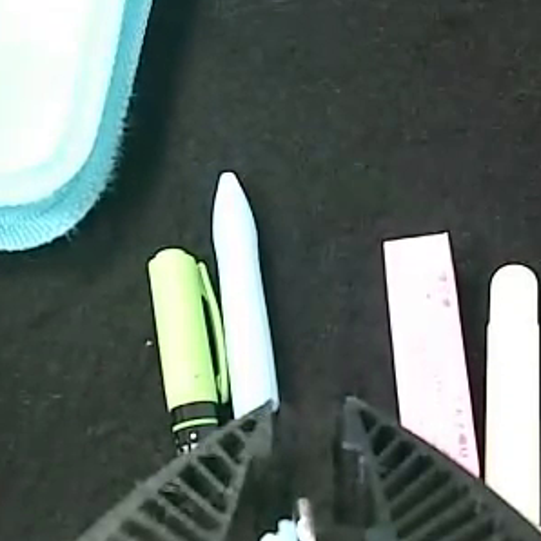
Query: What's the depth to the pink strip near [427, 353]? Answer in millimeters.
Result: approx. 195 mm
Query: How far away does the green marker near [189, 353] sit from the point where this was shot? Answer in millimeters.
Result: approx. 198 mm
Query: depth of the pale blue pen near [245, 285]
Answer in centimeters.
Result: approx. 20.4 cm
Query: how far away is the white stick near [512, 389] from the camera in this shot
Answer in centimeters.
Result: approx. 19.5 cm
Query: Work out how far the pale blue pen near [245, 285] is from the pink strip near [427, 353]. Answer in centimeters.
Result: approx. 4.8 cm
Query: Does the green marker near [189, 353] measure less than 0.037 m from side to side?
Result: yes
